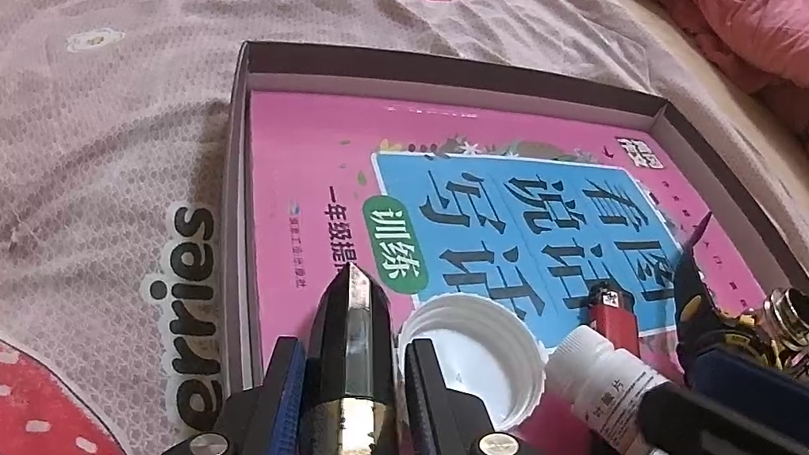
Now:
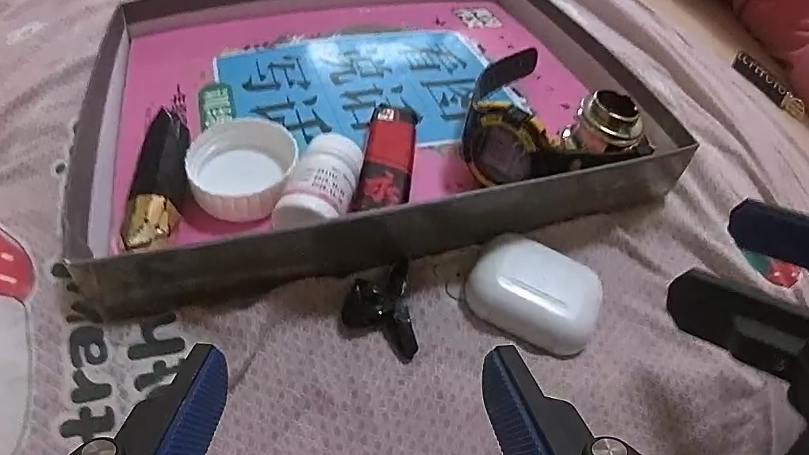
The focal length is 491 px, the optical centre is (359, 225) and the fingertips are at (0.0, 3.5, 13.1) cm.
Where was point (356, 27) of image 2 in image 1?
[530, 145]
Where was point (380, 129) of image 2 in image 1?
[607, 317]
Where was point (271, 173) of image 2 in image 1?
[497, 379]
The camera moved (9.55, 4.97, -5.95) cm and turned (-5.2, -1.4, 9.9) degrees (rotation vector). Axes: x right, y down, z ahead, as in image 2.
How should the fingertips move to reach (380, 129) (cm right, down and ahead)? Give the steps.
Same point in image 1: (607, 317)
Lens distortion: too large to triangulate
Estimated depth ≈ 22.9 cm
Right of the camera = (x - centre x) × depth / focal length = (380 - 359) × 22.9 / 491 = 1.0 cm
Down from the camera = (y - centre y) × depth / focal length = (129 - 225) × 22.9 / 491 = -4.5 cm
Offset = (right, down, depth) - fingertips = (1.0, -4.5, 22.9) - (0.0, 3.5, 13.1) = (1.0, -8.0, 9.8) cm
Between the fingers? no
